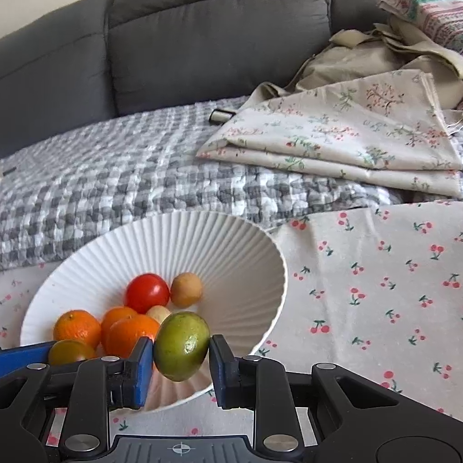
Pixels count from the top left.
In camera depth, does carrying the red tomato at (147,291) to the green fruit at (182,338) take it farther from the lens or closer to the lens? closer
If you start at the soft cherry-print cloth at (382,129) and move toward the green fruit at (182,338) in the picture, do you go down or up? down
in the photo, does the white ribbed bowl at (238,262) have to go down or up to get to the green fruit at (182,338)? down
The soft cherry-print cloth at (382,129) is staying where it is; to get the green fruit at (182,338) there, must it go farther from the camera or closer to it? farther
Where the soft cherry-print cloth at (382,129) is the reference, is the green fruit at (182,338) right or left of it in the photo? left
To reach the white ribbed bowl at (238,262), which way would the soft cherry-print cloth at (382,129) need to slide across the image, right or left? left
